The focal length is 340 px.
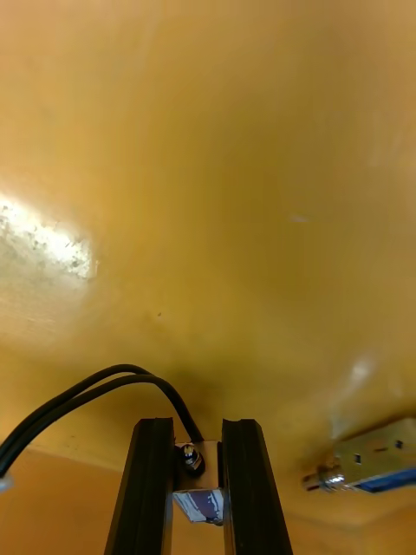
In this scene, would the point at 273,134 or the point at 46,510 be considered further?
the point at 46,510

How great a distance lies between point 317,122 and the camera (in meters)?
0.061

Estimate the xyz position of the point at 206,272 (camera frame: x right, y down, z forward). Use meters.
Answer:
(0.002, 0.001, 0.080)

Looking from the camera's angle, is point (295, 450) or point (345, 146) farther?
point (295, 450)

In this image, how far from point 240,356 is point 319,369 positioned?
0.079 feet

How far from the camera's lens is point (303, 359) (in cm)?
9.7

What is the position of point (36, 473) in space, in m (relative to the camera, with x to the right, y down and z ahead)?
(-0.059, 0.074, 0.123)

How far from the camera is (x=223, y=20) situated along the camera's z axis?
0.174 feet

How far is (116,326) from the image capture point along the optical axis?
3.56 inches

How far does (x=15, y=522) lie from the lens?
0.365 feet

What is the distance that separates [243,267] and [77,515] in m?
0.111

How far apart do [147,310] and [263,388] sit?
0.045m

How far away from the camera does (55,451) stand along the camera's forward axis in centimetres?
12.5

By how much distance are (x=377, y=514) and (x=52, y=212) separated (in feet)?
0.619

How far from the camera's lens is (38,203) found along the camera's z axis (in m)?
0.071

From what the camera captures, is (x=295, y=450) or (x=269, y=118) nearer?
(x=269, y=118)

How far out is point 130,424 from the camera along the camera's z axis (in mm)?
116
